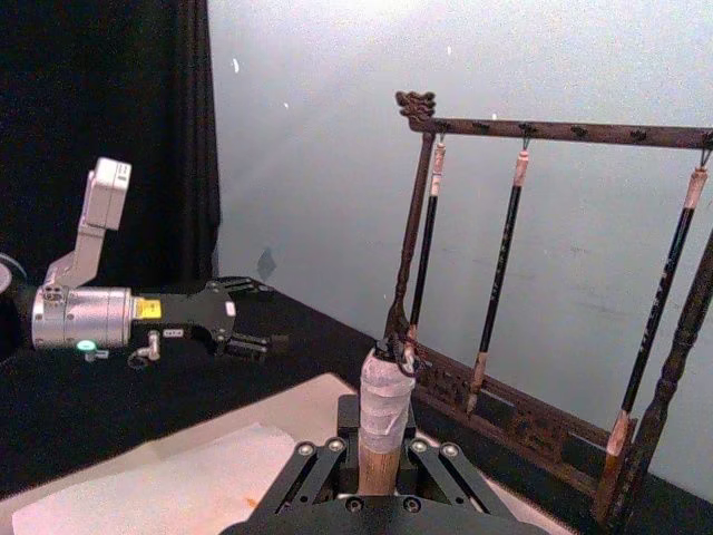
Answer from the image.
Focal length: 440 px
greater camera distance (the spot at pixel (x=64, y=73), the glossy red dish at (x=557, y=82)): not in this picture
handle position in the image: (x=383, y=416)
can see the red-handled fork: 0
